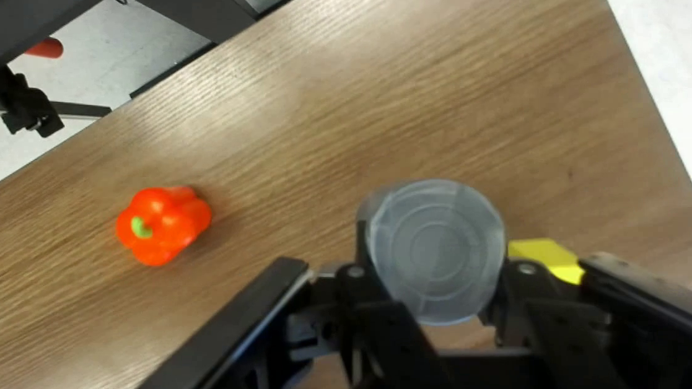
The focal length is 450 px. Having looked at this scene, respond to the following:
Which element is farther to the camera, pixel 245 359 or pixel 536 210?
pixel 536 210

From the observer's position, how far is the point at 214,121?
324 mm

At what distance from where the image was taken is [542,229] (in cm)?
32.0

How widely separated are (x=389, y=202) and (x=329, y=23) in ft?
0.68

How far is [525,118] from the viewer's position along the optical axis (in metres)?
0.31

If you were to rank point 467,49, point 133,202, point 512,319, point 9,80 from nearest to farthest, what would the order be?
point 512,319 → point 133,202 → point 467,49 → point 9,80

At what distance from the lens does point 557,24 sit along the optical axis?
29.7 cm

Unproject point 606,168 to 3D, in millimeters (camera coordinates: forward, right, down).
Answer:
(310, 177, -17)

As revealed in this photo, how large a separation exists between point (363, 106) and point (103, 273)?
0.767 ft

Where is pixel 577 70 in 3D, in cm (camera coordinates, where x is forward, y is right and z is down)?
(30.1, 15.2, -8.2)

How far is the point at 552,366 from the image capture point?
0.09 meters

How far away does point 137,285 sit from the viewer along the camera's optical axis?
345 millimetres

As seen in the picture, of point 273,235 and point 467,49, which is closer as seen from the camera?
point 467,49

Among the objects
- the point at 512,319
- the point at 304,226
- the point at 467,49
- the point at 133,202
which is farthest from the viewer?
the point at 304,226

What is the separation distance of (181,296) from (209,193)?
0.08 m

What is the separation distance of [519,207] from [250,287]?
251 mm

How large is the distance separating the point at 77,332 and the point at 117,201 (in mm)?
113

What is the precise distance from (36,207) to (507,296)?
1.149ft

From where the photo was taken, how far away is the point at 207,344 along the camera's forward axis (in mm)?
94

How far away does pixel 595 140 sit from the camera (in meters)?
0.31

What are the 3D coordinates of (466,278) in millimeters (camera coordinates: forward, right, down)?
(136, 36, 25)

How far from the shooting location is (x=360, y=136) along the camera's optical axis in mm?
318
